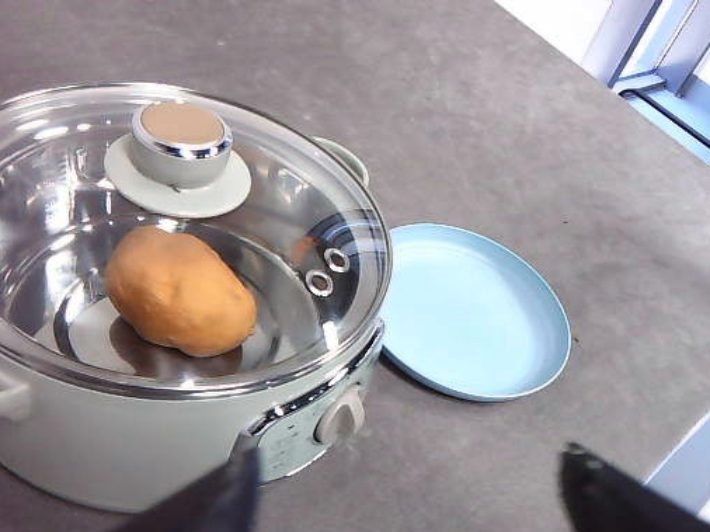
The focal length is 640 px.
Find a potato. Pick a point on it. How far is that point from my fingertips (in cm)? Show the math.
Where the fingertips would meet: at (412, 466), depth ≈ 13.3 cm
Potato: at (173, 288), depth ≈ 35.7 cm
Ahead = object depth − fingertip depth = 35.7 − 13.3 = 22.4 cm
Right of the fingertips ≈ -13.4 cm
Down from the fingertips ≈ -5.4 cm
Straight-line distance = √(ahead² + right² + down²) = √(22.4² + (-13.4)² + (-5.4)²) = 26.7 cm
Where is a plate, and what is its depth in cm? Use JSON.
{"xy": [479, 329], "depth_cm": 56.4}
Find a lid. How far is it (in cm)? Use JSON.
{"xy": [42, 214], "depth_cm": 37.5}
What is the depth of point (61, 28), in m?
0.665
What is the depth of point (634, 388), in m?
0.584
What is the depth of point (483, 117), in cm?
83.2
